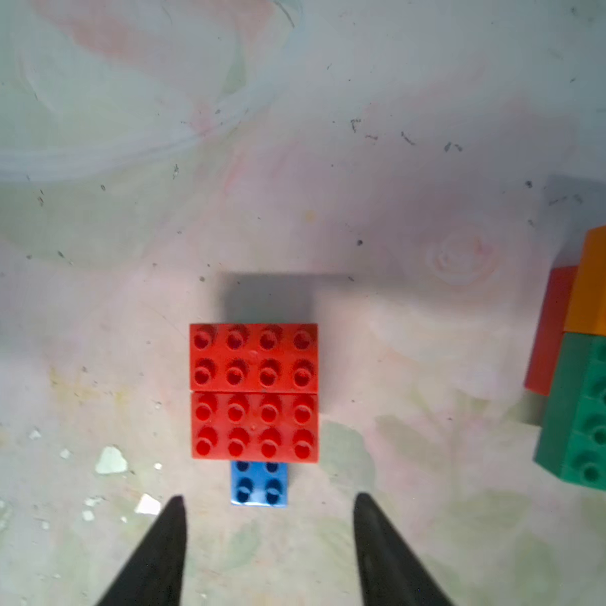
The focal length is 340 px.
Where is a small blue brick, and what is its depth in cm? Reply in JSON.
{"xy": [258, 483], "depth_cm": 17.8}
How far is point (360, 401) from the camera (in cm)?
20.2
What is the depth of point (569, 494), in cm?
19.1
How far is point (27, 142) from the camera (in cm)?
22.1
